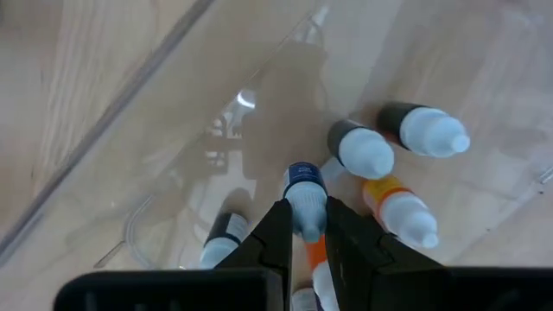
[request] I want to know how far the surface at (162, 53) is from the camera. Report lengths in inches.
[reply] approx. 5.0 in
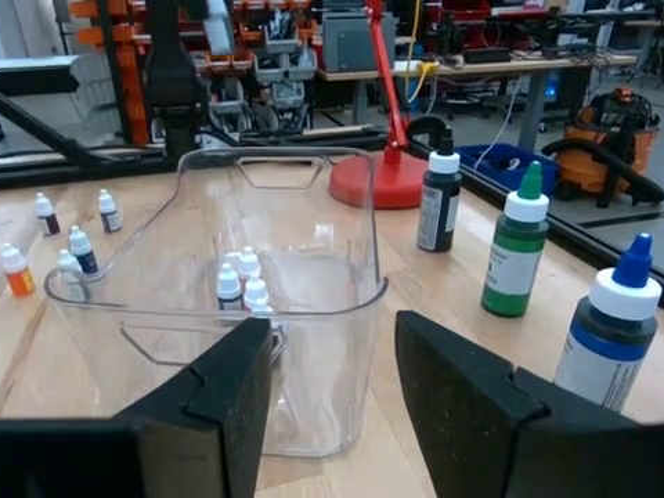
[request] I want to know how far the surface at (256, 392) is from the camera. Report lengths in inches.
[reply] approx. 3.1 in
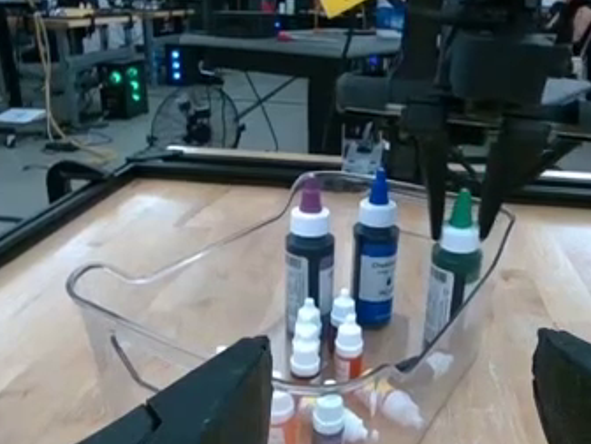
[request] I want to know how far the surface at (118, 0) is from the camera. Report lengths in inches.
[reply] approx. 146.9 in
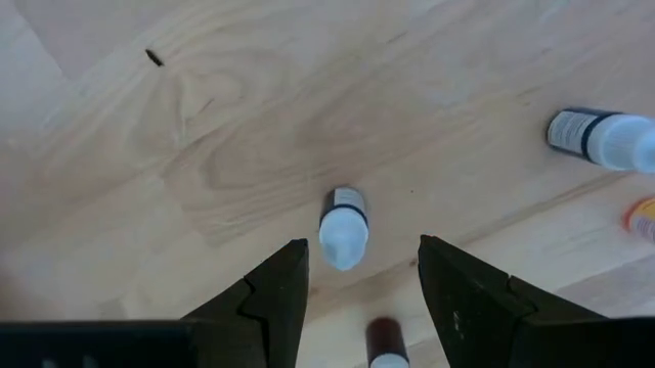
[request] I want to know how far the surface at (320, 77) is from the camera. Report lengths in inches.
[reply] approx. 5.1 in
